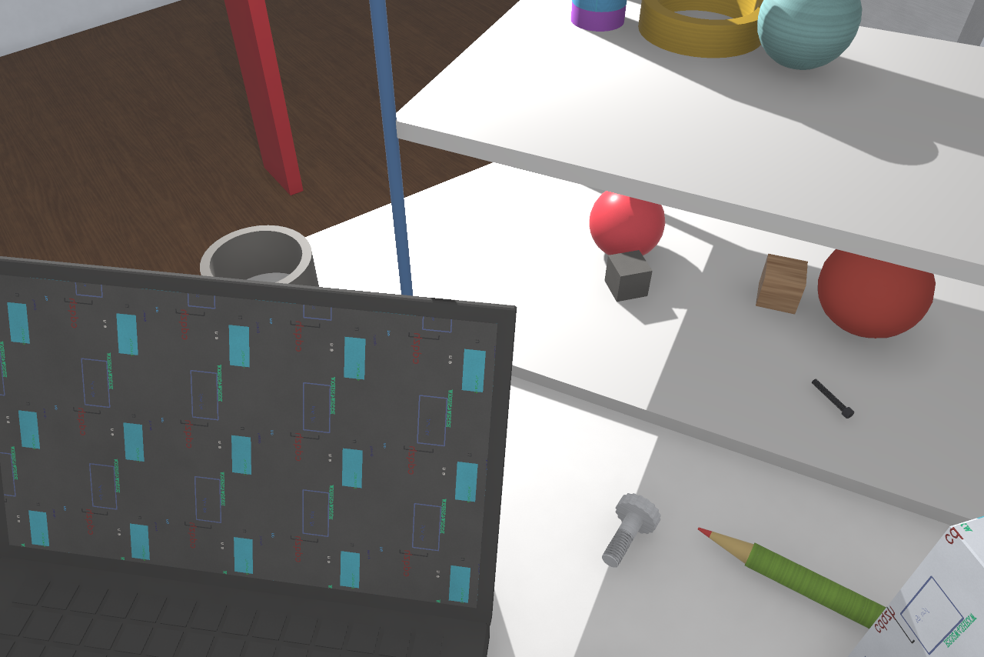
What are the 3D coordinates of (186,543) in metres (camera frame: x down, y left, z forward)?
(0.131, 0.186, 0.469)

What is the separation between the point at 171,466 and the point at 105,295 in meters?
0.107

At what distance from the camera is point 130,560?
477 mm

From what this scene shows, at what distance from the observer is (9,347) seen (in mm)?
448

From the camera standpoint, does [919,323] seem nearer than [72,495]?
No

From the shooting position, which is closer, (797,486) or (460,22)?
(797,486)

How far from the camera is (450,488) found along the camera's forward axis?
438mm

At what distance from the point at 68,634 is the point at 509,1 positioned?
3.398 metres

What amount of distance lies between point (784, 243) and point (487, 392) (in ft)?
1.382

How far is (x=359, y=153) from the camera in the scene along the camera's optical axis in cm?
251.7

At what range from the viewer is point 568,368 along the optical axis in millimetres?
605

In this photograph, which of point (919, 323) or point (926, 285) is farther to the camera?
point (919, 323)

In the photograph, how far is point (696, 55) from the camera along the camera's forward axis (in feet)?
1.848

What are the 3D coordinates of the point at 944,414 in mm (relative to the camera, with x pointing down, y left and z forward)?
(64, -336, 572)

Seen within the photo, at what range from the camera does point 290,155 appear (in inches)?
88.96

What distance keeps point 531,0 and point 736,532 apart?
1.465ft

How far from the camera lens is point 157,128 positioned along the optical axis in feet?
8.615

